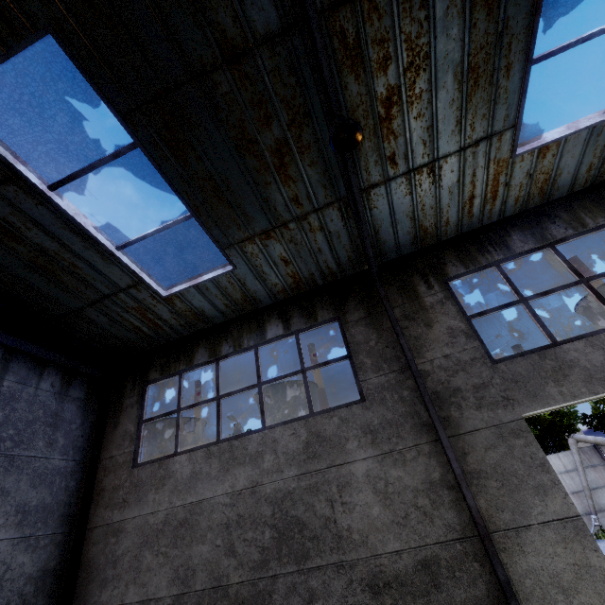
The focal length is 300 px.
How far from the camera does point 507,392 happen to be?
207 inches

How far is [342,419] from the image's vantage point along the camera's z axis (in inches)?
234

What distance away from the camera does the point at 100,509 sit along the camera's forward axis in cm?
670

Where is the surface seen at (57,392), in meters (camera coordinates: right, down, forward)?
(-5.81, 2.14, 7.16)

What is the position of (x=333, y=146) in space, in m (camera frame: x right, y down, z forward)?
(0.39, -2.00, 3.87)

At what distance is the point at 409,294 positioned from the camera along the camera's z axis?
6.82 meters

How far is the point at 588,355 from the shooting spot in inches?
202

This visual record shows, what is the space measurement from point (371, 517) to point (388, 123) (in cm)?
658

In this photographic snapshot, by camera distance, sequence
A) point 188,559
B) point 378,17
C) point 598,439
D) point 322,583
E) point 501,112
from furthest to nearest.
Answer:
1. point 598,439
2. point 188,559
3. point 501,112
4. point 322,583
5. point 378,17

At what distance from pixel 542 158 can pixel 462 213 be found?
64.7 inches

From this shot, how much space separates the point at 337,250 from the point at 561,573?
6.24 metres

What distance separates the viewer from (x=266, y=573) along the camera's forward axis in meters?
5.11

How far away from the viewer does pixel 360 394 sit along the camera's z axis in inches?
241

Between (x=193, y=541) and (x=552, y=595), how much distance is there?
568cm

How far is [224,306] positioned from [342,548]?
557 centimetres

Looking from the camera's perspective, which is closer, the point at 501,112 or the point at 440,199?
the point at 501,112

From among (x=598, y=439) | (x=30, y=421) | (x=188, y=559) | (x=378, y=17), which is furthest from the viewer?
(x=598, y=439)

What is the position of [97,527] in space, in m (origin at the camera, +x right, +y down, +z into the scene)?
(-4.42, 4.84, 6.53)

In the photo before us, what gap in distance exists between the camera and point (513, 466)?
472cm

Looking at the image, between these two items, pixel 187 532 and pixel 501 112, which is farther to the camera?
pixel 187 532

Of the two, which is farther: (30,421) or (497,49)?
(30,421)

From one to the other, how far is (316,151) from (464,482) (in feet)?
19.3

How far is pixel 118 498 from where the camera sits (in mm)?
6695
